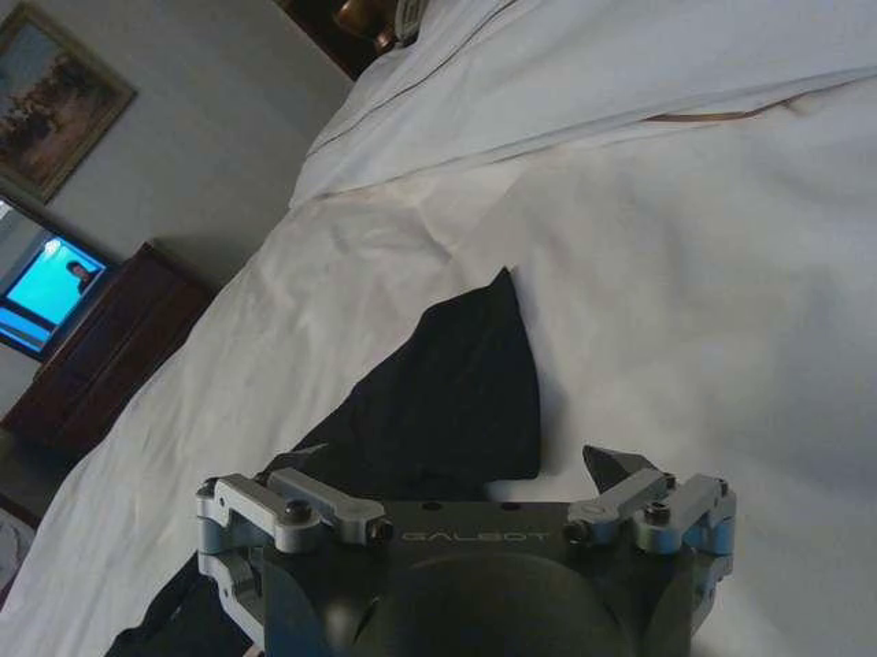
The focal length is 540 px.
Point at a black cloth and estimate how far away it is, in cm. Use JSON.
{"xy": [440, 423], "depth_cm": 37.5}
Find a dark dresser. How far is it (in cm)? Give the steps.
Position in the image: (141, 318)
Opposite edges: (42, 443), (180, 266)
Size in the image = √((180 - 42)² + (443 - 266)²) = 224 px
Physical size ≈ 113.8 cm
Distance from the camera = focal length × physical size / size in the image = 540 × 113.8 / 224 = 274.3 cm
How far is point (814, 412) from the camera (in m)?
0.21
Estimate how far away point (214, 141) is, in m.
3.20
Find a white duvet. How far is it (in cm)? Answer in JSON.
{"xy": [692, 266], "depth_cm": 29.4}
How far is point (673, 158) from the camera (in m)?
0.36
